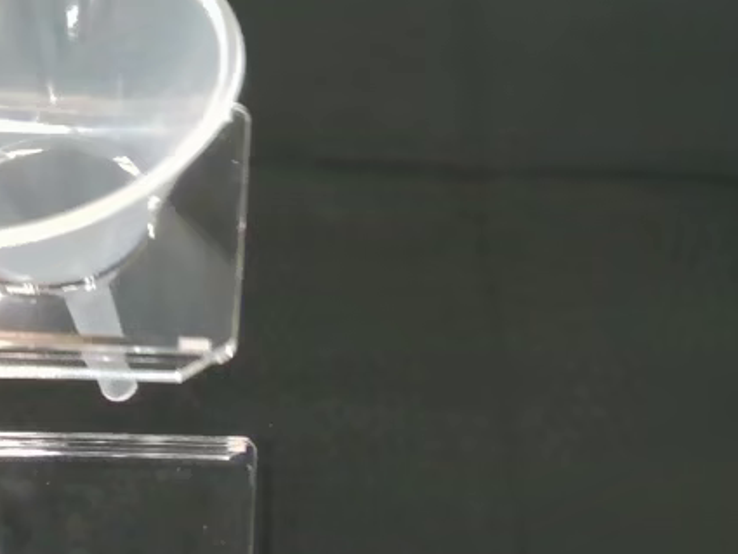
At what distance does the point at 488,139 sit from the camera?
1.751 ft

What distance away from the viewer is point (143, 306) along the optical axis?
0.730 feet

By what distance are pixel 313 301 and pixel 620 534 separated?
0.518 feet

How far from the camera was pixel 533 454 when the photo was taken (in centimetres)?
42.1

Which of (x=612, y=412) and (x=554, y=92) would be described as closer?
(x=612, y=412)

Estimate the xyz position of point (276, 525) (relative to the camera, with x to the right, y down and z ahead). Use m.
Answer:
(-0.034, 0.093, 0.391)

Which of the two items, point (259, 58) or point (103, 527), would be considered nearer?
point (103, 527)

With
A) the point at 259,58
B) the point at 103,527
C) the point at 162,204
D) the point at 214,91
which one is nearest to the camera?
the point at 214,91

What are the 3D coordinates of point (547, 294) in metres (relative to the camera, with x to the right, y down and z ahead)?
(0.079, 0.008, 0.474)

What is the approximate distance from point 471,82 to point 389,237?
0.12 metres

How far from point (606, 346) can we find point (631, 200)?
90 mm

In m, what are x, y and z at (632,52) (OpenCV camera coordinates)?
(0.141, -0.120, 0.585)

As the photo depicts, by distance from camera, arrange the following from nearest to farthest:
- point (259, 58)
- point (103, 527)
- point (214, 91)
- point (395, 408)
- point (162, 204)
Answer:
point (214, 91) → point (162, 204) → point (103, 527) → point (395, 408) → point (259, 58)

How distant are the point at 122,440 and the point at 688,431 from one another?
0.743 feet

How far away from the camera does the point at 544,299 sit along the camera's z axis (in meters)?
0.47

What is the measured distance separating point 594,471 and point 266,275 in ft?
0.53

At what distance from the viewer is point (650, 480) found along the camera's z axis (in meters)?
0.42

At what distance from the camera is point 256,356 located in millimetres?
439

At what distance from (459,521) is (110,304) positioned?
21.6 centimetres

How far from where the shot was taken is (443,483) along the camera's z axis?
40.9 cm

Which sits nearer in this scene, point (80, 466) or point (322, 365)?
point (80, 466)

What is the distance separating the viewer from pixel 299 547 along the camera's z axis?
0.39m

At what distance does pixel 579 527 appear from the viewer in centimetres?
40.2
